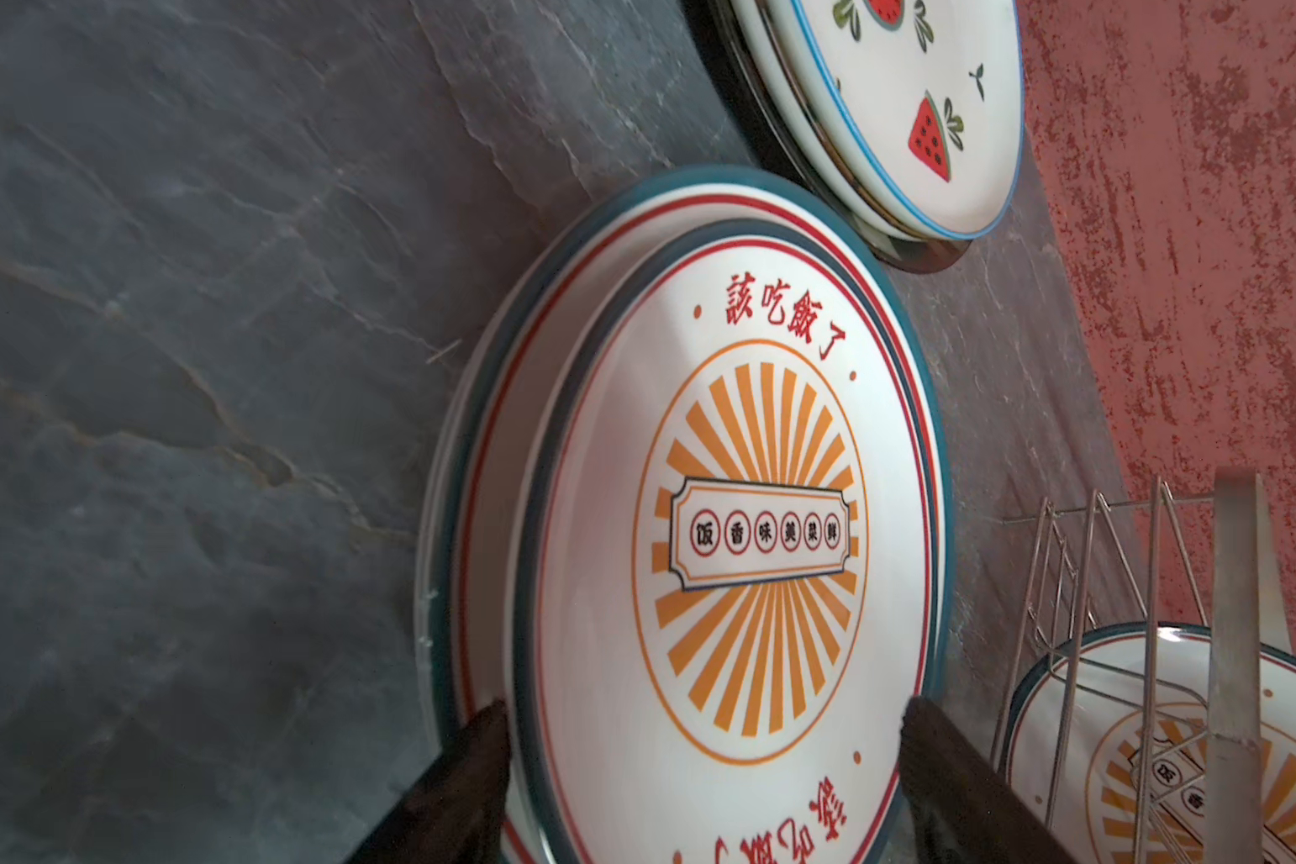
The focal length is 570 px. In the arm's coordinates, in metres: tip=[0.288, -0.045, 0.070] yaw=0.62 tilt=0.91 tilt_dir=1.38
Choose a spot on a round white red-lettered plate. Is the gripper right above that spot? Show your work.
Round white red-lettered plate: at (732, 567)
Spot straight below the gripper: (589, 683)
Offset right in the picture ~ 0.049 m
Offset up in the picture ~ 0.017 m
Picture right, in the arm's axes = (cos(yaw), sin(yaw)) = (cos(0.62), sin(0.62)) = (0.814, 0.581)
Picture up, in the arm's axes = (-sin(yaw), cos(yaw)) = (-0.581, 0.814)
Move = offset right * picture right + offset up * picture up = 0.049 * (0.814, 0.581) + 0.017 * (-0.581, 0.814) = (0.030, 0.042) m
Target = tip + move = (0.288, -0.045) + (0.030, 0.042) = (0.318, -0.003) m
Distance to move = sqrt(0.030**2 + 0.042**2) = 0.052 m
Lined up (within 0.02 m)? 0.052 >= 0.02, so no
